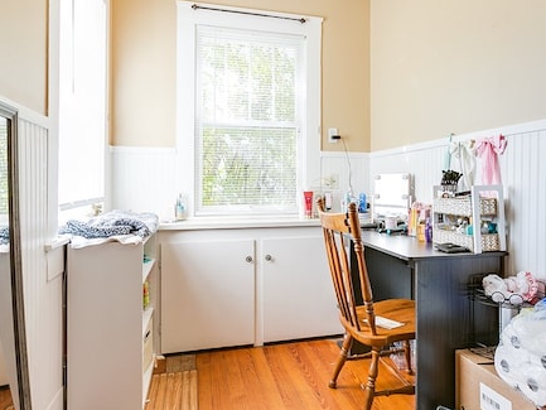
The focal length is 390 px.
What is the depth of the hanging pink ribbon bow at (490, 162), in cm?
181.6
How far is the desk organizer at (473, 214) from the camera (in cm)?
173.3
